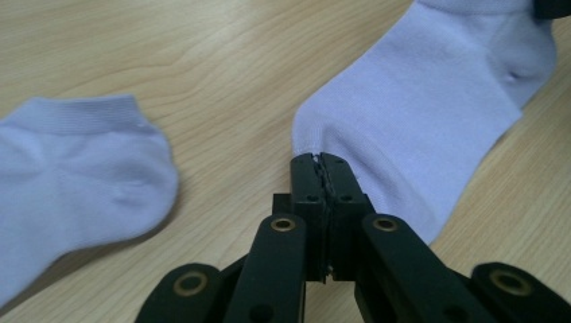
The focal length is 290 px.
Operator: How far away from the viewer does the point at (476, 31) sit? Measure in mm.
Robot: ~167 mm
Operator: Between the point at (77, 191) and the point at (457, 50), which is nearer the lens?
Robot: the point at (77, 191)
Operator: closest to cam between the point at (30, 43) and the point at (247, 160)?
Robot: the point at (247, 160)
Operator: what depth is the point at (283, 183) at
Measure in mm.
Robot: ~140 mm
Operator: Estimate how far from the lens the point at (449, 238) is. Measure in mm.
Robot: ~131 mm
